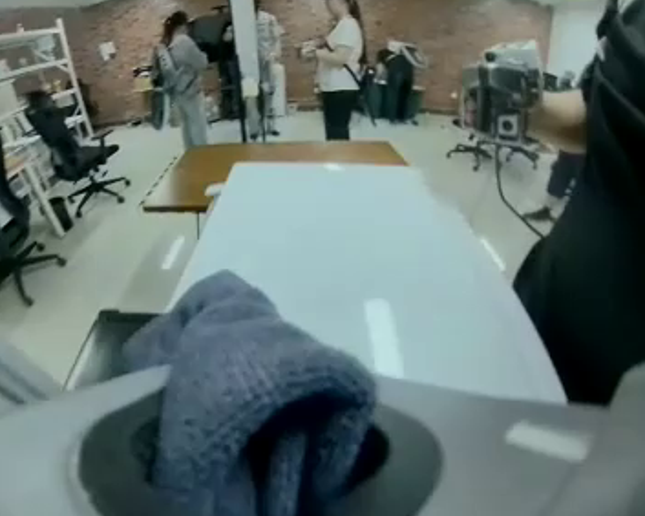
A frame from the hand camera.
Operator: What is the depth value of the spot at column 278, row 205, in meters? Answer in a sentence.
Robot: The depth of the spot at column 278, row 205 is 0.312 m.
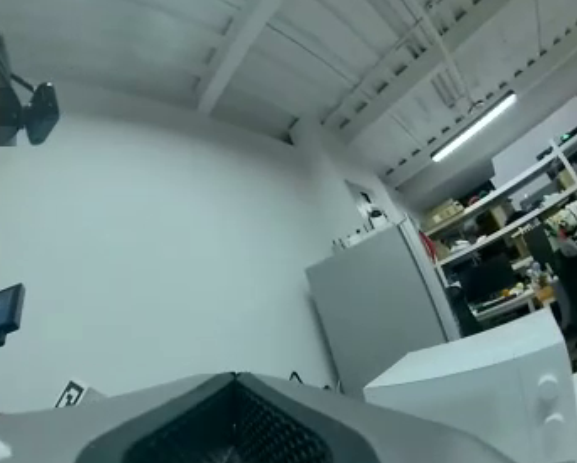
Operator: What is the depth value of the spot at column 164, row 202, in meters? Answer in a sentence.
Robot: The depth of the spot at column 164, row 202 is 1.078 m.
